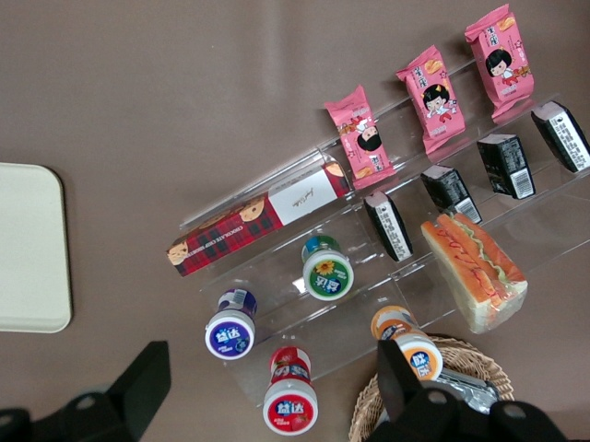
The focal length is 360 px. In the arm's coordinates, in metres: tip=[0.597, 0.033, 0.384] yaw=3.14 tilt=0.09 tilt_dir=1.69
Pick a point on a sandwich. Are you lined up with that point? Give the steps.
Sandwich: pixel (489, 284)
Where the gripper would land: (289, 216)
Offset right in the image ≈ 0.178 m
Offset up in the image ≈ -0.042 m
Image right, in the arm's axes = (cos(yaw), sin(yaw)) = (cos(3.14), sin(3.14)) = (-1.000, 0.002)
Image up, in the arm's axes = (-sin(yaw), cos(yaw)) = (-0.002, -1.000)
Move = offset right * image right + offset up * image up = 0.178 * (-1.000, 0.002) + (-0.042) * (-0.002, -1.000) = (-0.178, 0.042) m
Goal = tip + move = (0.597, 0.033) + (-0.178, 0.042) = (0.419, 0.075) m
Length of the move = sqrt((-0.178)^2 + 0.042^2) = 0.183 m
Lined up (within 0.02 m)? 0.183 >= 0.02, so no
